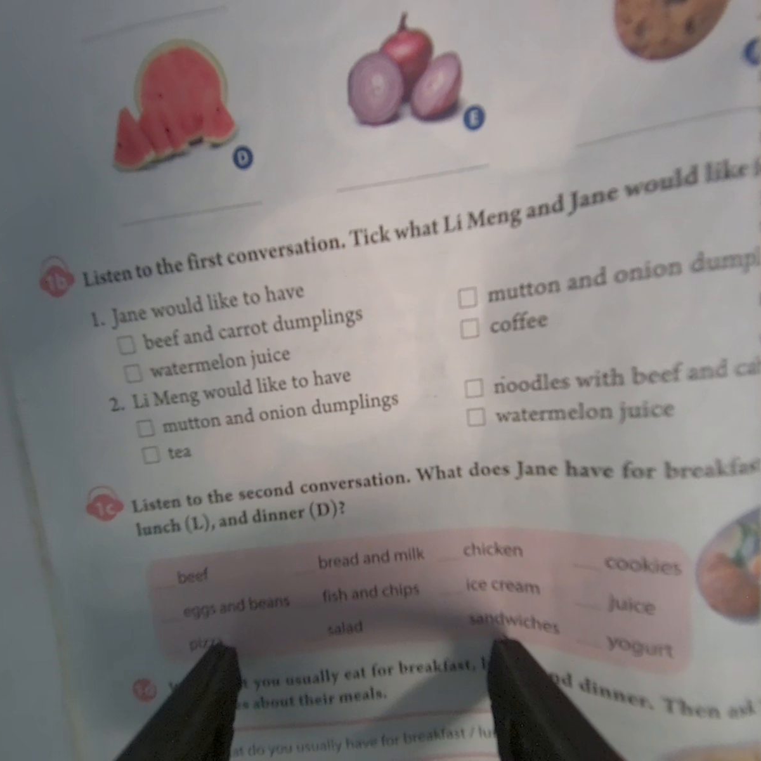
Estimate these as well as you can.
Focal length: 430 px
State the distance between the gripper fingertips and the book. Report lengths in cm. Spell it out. Seven centimetres.
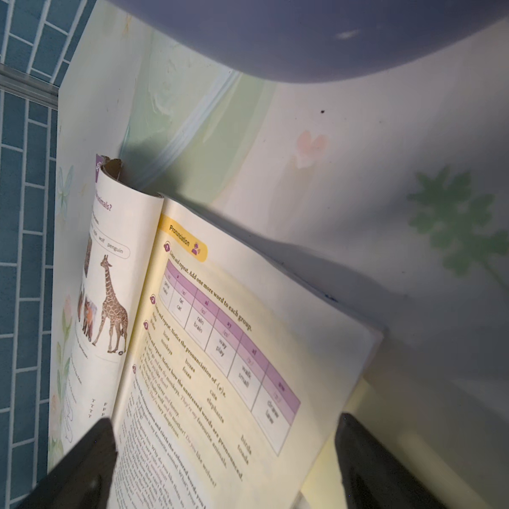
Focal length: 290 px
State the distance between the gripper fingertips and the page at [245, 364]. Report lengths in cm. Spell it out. Five centimetres.
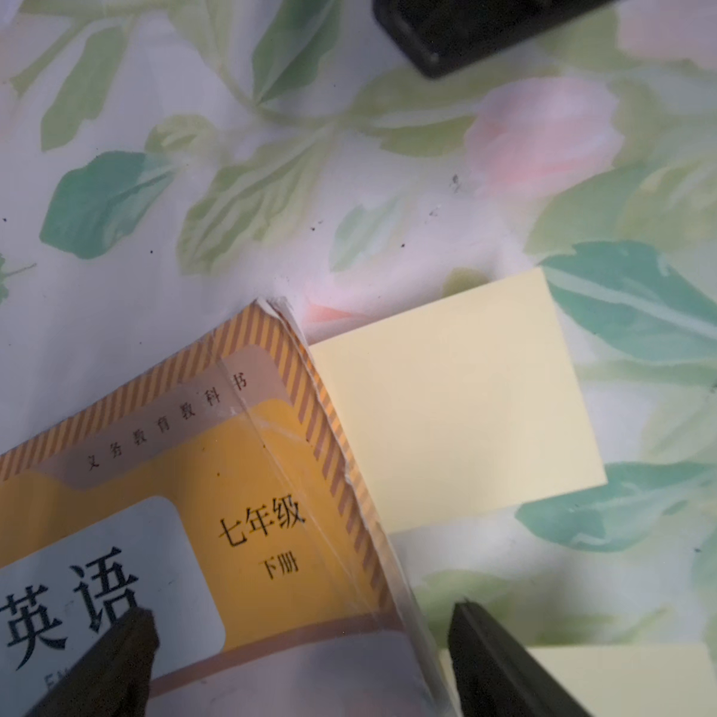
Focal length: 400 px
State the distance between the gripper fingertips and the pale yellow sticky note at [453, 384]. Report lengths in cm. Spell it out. Six centimetres.
